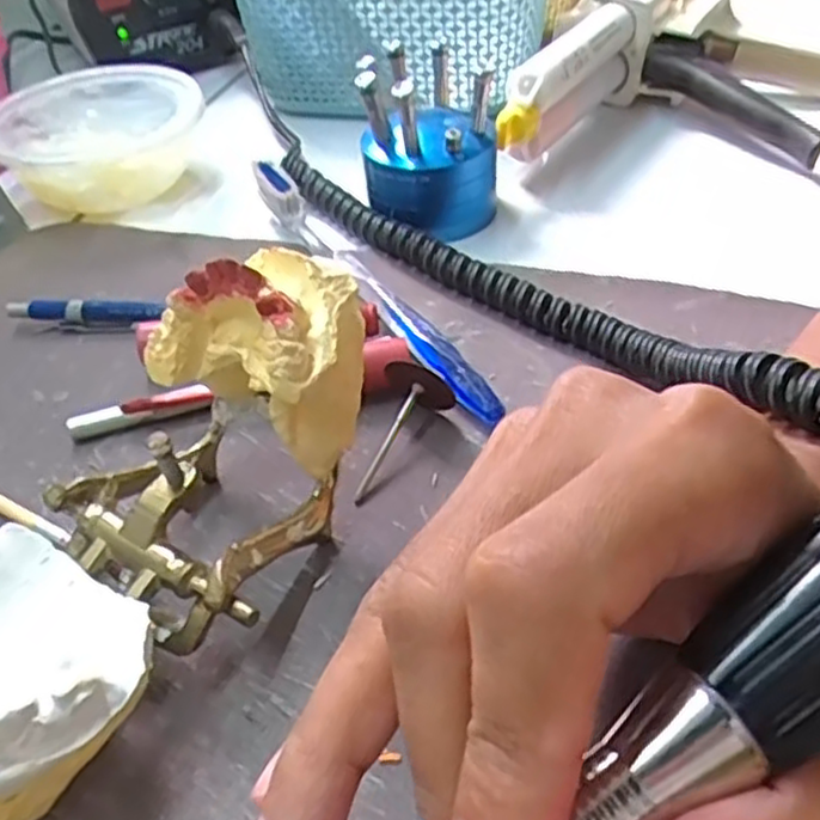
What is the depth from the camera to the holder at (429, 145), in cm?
36.3
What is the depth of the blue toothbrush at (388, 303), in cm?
32.8
